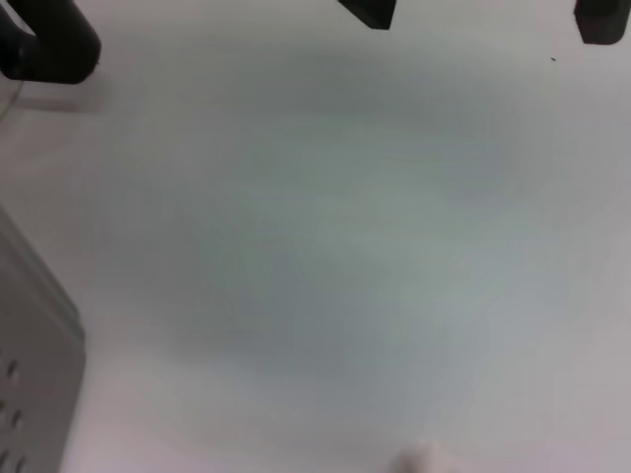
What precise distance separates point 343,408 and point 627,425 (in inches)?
3.67

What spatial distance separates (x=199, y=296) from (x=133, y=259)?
0.030 meters

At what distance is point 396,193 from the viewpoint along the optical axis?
24.1 centimetres

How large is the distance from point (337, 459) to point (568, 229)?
0.406 ft

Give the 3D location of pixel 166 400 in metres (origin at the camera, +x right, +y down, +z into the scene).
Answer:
(-0.048, 0.054, 0.203)

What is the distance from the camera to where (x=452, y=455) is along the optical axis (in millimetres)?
195

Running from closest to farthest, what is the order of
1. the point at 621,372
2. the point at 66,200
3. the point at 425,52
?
the point at 621,372, the point at 66,200, the point at 425,52

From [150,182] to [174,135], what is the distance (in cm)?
2.5

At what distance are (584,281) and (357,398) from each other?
0.312ft

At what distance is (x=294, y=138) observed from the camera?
9.98 inches

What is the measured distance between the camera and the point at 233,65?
0.272m

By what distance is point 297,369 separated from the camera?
8.19 inches

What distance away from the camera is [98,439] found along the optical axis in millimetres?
198

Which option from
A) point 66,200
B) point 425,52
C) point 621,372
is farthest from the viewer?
point 425,52

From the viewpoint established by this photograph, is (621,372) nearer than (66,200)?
Yes

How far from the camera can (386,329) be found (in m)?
0.214

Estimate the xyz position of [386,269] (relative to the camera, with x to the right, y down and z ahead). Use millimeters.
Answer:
(29, 11, 225)

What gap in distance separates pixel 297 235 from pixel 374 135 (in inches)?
2.26

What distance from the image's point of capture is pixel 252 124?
0.257 metres

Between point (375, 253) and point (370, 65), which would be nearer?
point (375, 253)

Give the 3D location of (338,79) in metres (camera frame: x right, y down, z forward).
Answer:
(0.013, -0.072, 0.268)

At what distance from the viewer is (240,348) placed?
0.694 feet

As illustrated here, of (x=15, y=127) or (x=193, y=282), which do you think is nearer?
(x=193, y=282)
